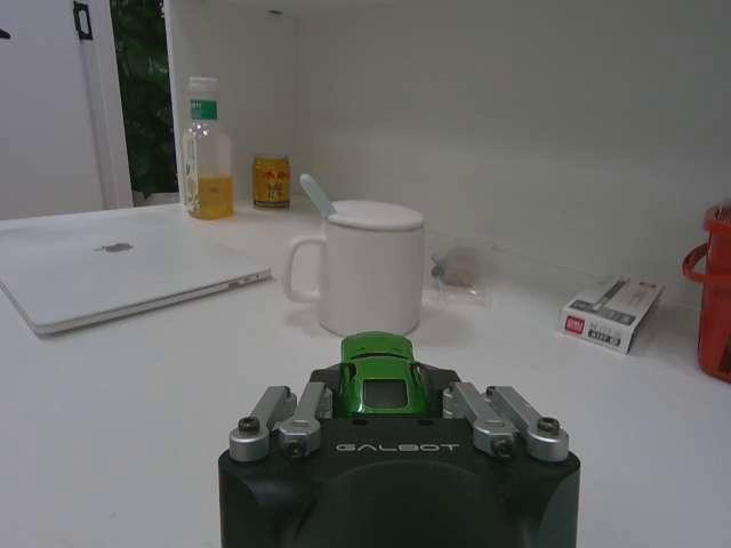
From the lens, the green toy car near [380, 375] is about 0.185 m away.
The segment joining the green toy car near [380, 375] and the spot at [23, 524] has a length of 0.166 m.
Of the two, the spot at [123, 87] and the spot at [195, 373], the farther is the spot at [123, 87].
